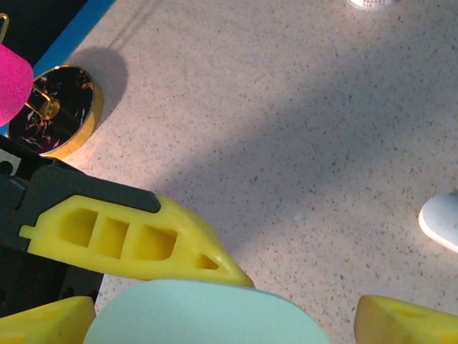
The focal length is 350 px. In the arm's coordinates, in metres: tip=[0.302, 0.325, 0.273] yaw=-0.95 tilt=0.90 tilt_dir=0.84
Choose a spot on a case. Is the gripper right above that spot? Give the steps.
Case: at (211, 327)
Going straight down, the gripper lands at: (225, 314)
Error right in the picture ≈ 0.002 m
Error up in the picture ≈ -0.004 m
Picture right, in the arm's axes = (cos(yaw), sin(yaw)) = (cos(-0.95), sin(-0.95)) = (0.582, -0.813)
Picture up, in the arm's axes = (-sin(yaw), cos(yaw)) = (0.813, 0.582)
Move = error right × picture right + error up × picture up = 0.002 × (0.582, -0.813) + (-0.004) × (0.813, 0.582) = (-0.002, -0.004) m
New position = tip + move = (0.302, 0.325) + (-0.002, -0.004) = (0.300, 0.321) m
Length of the move = √((-0.002)² + (-0.004)²) = 0.004 m
Lined up (within 0.02 m)? 0.004 < 0.02, so yes
